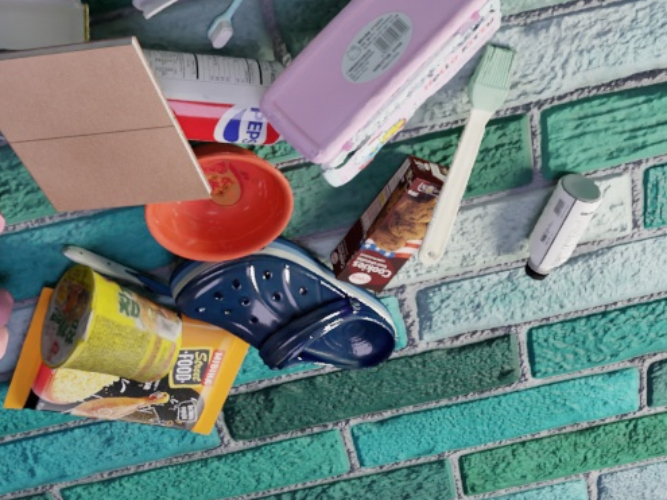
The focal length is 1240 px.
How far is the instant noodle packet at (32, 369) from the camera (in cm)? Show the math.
Opposite edges: (22, 344), (230, 390)
True size across the view: about 21.3 cm
Size in the image = sqrt((230 - 22)^2 + (390 - 344)^2) = 213 px
Depth = focal length * true size / size in the image = 1240 * 21.3 / 213 = 124.0 cm
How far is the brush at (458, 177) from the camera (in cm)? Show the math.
Opposite edges: (502, 45), (430, 263)
True size across the view: about 20.2 cm
Size in the image = sqrt((502 - 430)^2 + (263 - 45)^2) = 230 px
Depth = focal length * true size / size in the image = 1240 * 20.2 / 230 = 108.9 cm
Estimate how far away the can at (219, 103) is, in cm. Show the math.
Opposite edges: (145, 58), (278, 69)
True size across the view: about 10.9 cm
Size in the image = sqrt((278 - 145)^2 + (69 - 58)^2) = 133 px
Depth = focal length * true size / size in the image = 1240 * 10.9 / 133 = 101.6 cm
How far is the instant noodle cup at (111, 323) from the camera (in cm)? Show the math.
Opposite edges: (44, 315), (181, 335)
True size across the view: about 12.9 cm
Size in the image = sqrt((181 - 44)^2 + (335 - 315)^2) = 138 px
Depth = focal length * true size / size in the image = 1240 * 12.9 / 138 = 115.9 cm
